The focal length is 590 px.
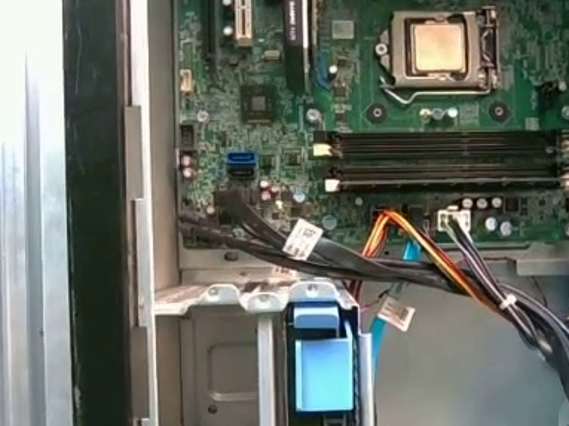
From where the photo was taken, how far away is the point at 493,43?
0.355 meters

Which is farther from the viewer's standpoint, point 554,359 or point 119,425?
point 554,359

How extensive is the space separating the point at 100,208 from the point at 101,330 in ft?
0.132

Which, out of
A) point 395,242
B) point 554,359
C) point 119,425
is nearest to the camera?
point 119,425

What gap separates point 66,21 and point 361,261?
0.536ft

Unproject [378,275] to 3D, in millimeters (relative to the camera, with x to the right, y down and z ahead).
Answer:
(47, 31, 292)

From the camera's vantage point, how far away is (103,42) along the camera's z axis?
20.2 cm

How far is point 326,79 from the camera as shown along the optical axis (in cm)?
35.3

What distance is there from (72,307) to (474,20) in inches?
11.18

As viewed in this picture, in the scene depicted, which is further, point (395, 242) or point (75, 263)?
point (395, 242)

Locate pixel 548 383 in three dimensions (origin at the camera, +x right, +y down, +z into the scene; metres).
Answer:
(0.172, 0.111, 0.364)

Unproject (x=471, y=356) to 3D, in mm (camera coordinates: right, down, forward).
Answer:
(121, 93, 367)

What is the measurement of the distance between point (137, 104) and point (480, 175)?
217mm

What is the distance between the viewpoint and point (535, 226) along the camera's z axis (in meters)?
0.352

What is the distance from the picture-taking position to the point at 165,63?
1.128 feet

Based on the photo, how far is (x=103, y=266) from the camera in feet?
0.652

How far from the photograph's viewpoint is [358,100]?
0.357 meters

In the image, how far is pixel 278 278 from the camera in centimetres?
33.1

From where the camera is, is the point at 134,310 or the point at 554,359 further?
the point at 554,359

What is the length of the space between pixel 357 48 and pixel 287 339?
0.209 m

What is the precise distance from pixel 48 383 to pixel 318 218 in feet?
0.655

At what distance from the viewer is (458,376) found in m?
0.367

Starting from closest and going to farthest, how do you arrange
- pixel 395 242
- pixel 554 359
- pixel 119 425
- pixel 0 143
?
1. pixel 119 425
2. pixel 554 359
3. pixel 395 242
4. pixel 0 143
